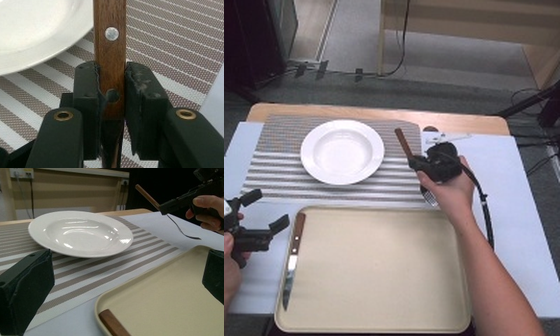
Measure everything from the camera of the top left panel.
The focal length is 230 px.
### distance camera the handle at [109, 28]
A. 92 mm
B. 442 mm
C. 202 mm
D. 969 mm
A

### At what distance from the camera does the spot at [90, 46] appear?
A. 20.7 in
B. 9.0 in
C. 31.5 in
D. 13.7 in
B

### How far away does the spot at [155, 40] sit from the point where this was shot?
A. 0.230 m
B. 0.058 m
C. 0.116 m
A

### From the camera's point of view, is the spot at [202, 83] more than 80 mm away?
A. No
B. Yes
B

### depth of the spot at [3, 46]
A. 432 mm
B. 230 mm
B

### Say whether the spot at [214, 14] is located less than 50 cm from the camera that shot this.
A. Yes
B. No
A

